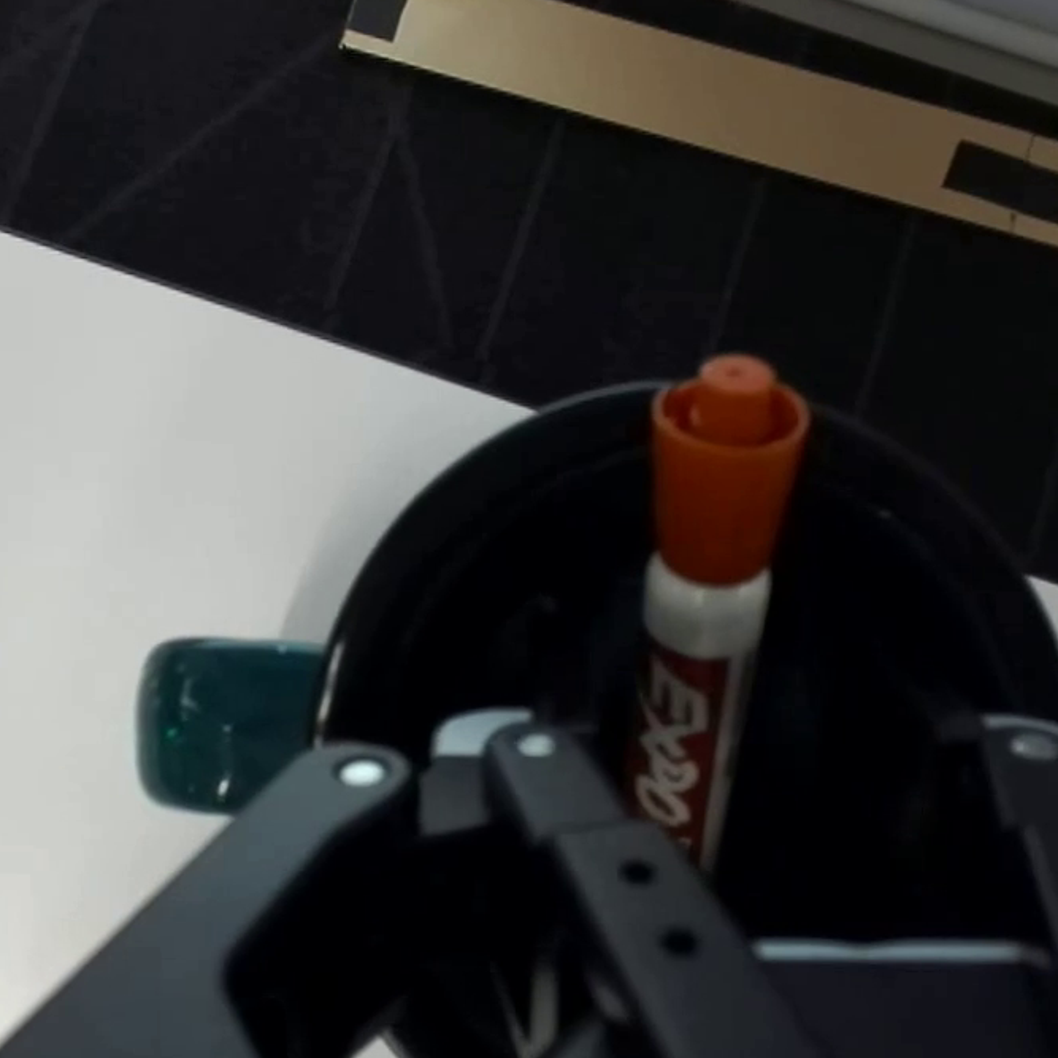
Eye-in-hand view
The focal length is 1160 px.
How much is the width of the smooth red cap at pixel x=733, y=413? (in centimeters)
1.7 cm.

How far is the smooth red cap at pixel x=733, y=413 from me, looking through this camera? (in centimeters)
14.1 cm.

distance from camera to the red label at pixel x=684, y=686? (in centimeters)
16.4 cm.

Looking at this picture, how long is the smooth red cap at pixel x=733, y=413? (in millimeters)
30 mm.

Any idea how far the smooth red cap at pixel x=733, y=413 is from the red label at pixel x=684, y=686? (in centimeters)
4.3 cm.

